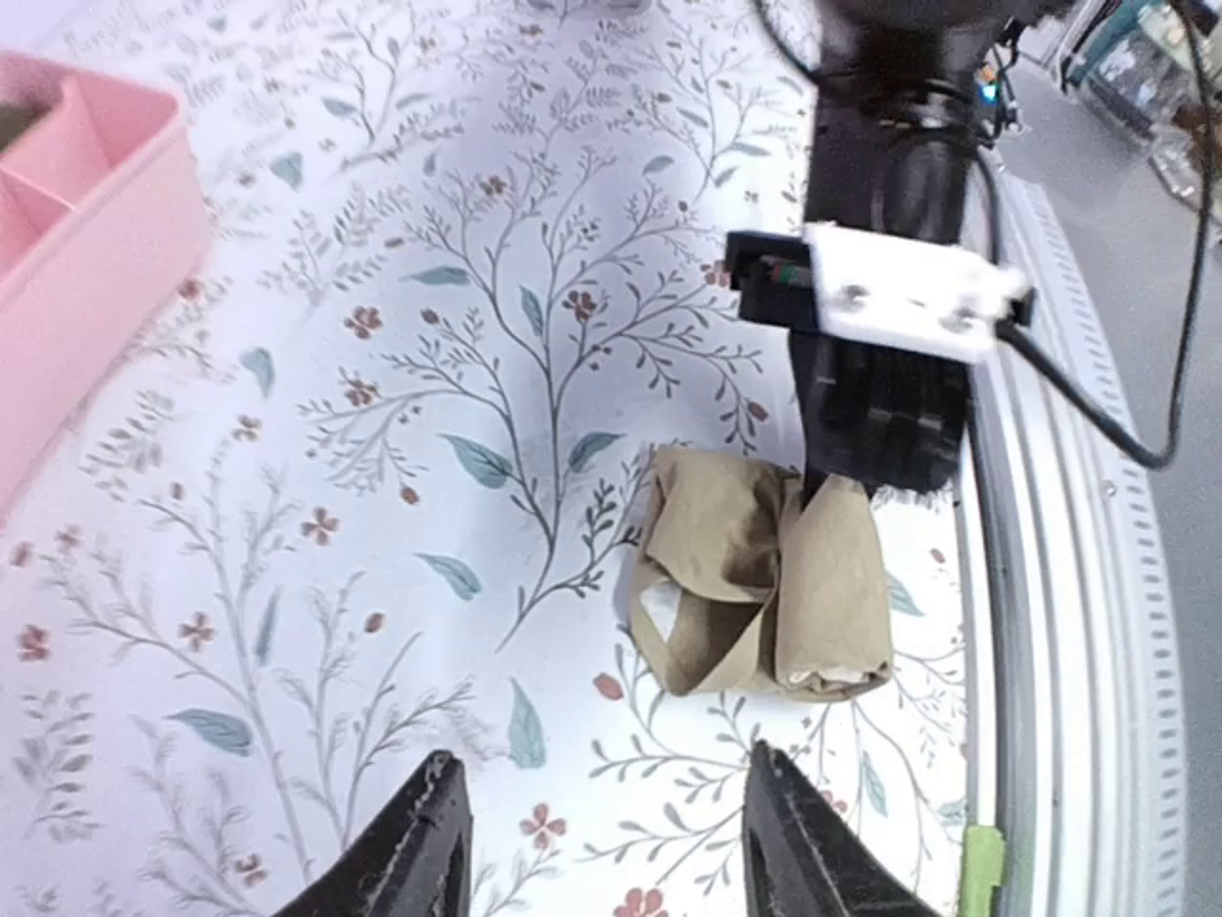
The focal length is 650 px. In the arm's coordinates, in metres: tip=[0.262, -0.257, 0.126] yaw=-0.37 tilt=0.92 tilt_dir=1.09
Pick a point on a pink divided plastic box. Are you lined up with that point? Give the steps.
Pink divided plastic box: pixel (104, 218)
Spot straight below the gripper: (559, 765)
Error right in the picture ≈ -0.185 m
Error up in the picture ≈ 0.164 m
Picture right, in the arm's axes = (cos(yaw), sin(yaw)) = (cos(-0.37), sin(-0.37)) = (0.932, -0.362)
Picture up, in the arm's axes = (-sin(yaw), cos(yaw)) = (0.362, 0.932)
Move = error right × picture right + error up × picture up = -0.185 × (0.932, -0.362) + 0.164 × (0.362, 0.932) = (-0.113, 0.220) m
Target = tip + move = (0.262, -0.257) + (-0.113, 0.220) = (0.149, -0.037) m
Length of the move = √((-0.113)² + 0.220²) = 0.247 m
Lined up (within 0.02 m)? 0.247 ≥ 0.02, so no
